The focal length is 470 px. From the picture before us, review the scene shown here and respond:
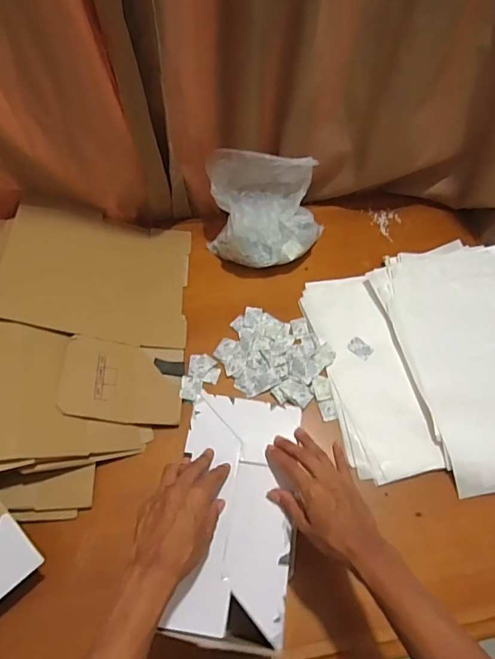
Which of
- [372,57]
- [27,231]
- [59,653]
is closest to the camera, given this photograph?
[59,653]

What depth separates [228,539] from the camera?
0.559 meters

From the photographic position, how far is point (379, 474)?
2.335 ft

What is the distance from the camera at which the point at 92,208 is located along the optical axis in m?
0.901

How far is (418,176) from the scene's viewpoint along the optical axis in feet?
3.206

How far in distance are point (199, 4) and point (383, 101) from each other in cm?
32.5

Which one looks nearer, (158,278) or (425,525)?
(425,525)

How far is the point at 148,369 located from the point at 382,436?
0.393m

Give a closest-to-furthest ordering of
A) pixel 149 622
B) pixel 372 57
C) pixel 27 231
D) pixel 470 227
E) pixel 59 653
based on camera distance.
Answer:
pixel 149 622 < pixel 59 653 < pixel 372 57 < pixel 27 231 < pixel 470 227

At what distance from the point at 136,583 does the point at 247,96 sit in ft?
2.242

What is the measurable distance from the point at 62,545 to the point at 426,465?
54.5 cm

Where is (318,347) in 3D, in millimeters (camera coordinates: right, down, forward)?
(122, 31, 811)

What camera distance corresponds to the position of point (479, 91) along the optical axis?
76.3 cm

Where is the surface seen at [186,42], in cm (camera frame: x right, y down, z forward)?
(-8.6, -40.2, 65.7)

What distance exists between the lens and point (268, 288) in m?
0.890

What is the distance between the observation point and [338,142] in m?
0.850

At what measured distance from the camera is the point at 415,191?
99.0 cm

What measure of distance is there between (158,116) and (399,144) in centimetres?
42.8

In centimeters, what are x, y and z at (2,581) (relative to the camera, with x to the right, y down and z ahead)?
(-30.6, 31.6, 58.7)

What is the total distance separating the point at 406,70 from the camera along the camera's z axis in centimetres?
72.0

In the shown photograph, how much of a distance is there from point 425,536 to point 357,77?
0.709 meters

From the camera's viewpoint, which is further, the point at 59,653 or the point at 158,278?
the point at 158,278

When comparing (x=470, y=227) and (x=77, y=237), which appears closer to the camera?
(x=77, y=237)
